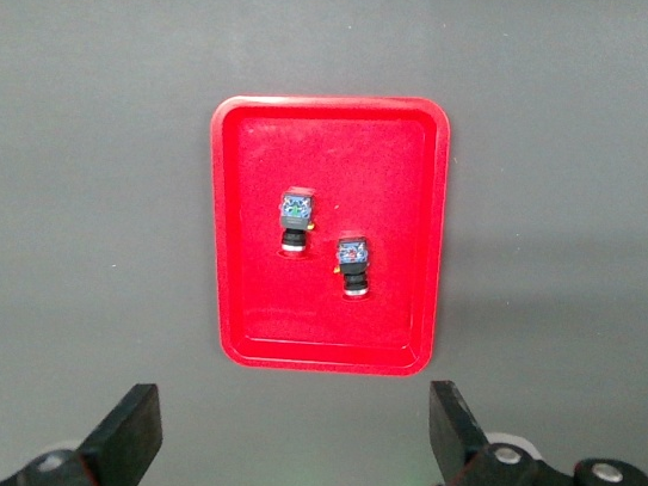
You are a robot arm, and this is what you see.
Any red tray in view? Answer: Yes
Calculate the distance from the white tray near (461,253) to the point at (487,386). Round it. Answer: Can't see any white tray
